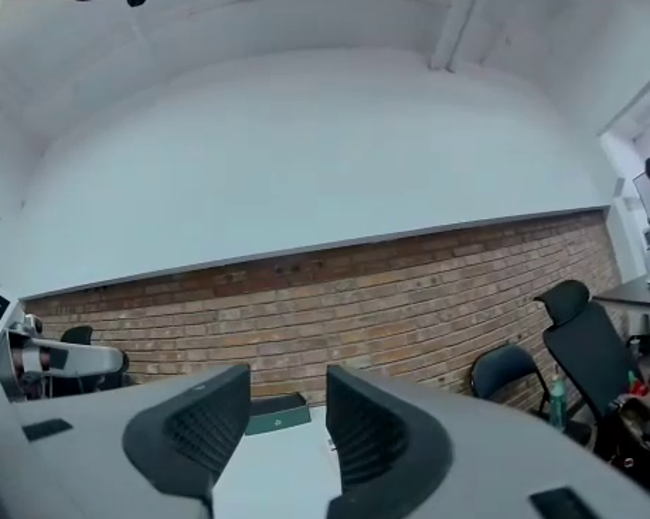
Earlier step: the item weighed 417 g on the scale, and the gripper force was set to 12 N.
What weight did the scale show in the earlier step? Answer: 417 g
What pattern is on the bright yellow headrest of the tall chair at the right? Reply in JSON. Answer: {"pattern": null, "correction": "The headrest is black, not bright yellow, and no pattern can be seen on it."}
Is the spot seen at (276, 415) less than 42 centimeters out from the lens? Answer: No
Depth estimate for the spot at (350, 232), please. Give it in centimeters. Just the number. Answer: 91.6
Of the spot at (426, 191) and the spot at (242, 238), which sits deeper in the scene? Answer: spot at (426, 191)
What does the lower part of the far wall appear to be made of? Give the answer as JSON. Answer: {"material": "brick"}
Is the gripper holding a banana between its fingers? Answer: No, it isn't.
